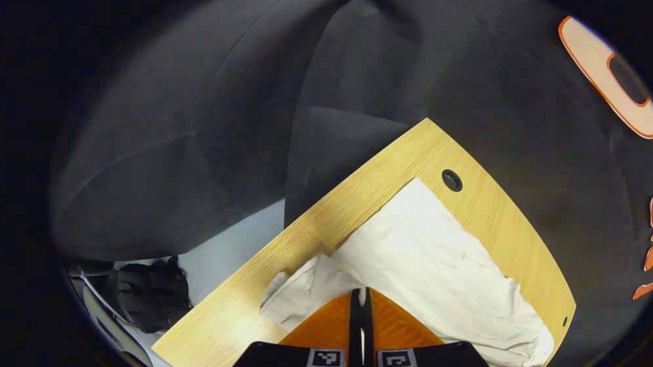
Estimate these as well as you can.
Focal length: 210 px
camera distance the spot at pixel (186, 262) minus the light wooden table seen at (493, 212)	39.6 cm.
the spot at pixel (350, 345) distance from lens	6.6 cm.
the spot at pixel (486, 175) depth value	41.6 cm.
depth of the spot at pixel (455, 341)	18.8 cm.
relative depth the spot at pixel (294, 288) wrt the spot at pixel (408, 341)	13.3 cm.
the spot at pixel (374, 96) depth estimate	43.0 cm.
